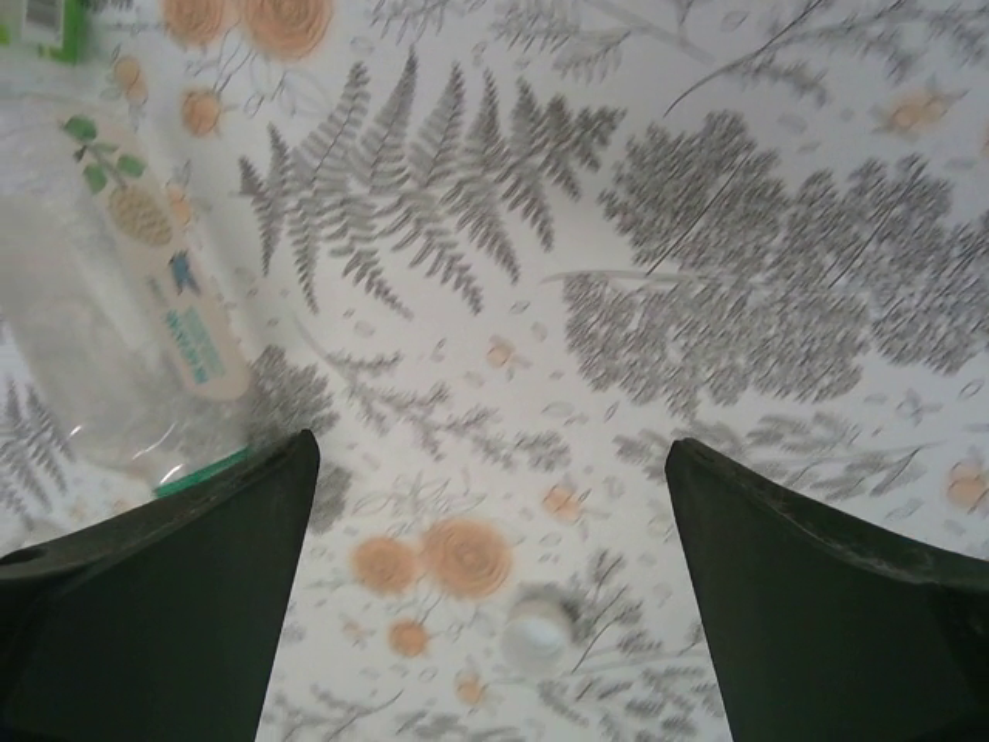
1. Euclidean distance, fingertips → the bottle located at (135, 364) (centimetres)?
Right now, the bottle located at (135, 364) is 22.2 centimetres from the gripper tips.
